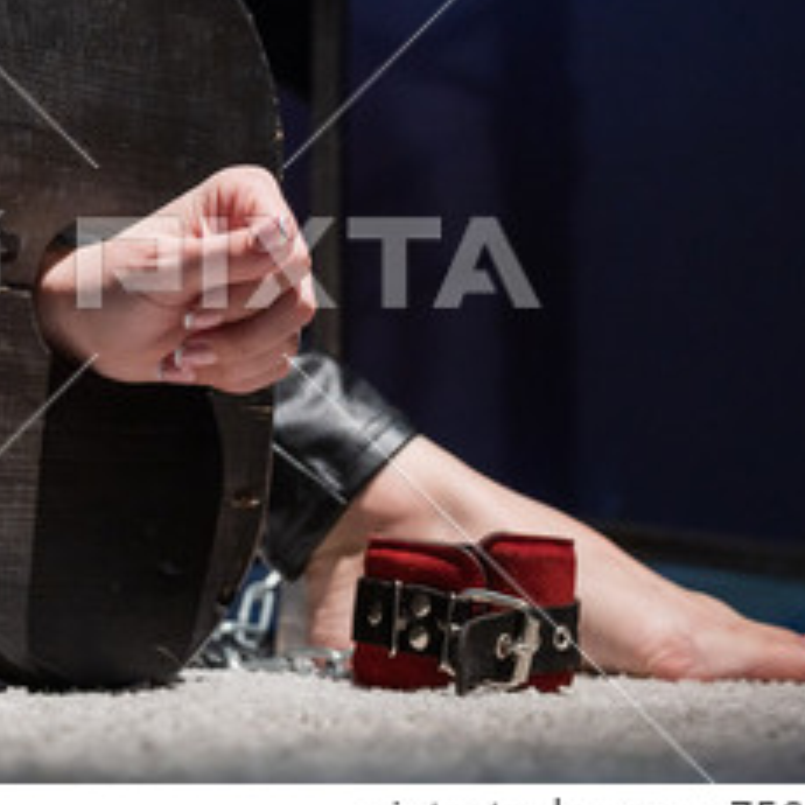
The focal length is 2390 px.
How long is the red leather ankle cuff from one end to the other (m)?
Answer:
0.089 metres.
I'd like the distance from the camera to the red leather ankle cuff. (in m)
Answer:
0.958 metres.
